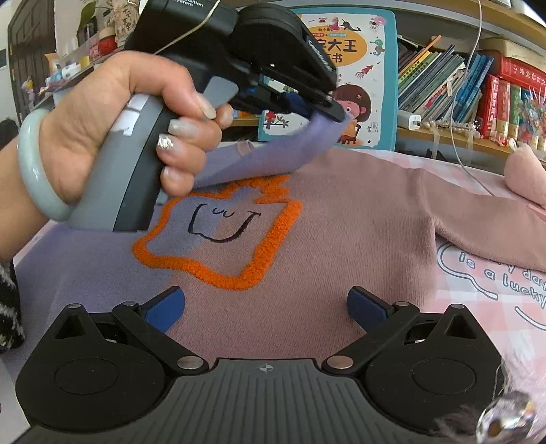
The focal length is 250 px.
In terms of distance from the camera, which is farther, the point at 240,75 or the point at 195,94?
the point at 240,75

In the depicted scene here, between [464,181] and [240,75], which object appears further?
[464,181]

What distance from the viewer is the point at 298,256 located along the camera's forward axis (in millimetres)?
187

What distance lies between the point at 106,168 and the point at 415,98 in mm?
513

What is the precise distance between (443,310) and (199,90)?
20.6 centimetres

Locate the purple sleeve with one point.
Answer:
(259, 157)

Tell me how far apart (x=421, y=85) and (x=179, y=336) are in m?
0.539

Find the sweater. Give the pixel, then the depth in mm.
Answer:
[341,239], 198 mm

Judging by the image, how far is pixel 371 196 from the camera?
9.75 inches

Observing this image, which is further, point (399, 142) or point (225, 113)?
point (399, 142)

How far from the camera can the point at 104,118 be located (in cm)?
9.4

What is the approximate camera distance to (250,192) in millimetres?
281

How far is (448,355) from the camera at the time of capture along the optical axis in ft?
0.160

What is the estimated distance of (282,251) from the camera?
0.633 ft

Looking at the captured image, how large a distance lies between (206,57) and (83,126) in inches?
2.94

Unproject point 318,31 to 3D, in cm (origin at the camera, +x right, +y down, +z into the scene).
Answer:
(9.7, -35.4, 35.2)

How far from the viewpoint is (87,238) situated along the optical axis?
23.1 centimetres

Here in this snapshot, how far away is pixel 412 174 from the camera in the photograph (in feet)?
0.926

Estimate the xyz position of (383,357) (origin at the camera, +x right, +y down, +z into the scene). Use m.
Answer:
(0.031, 0.033, 0.054)
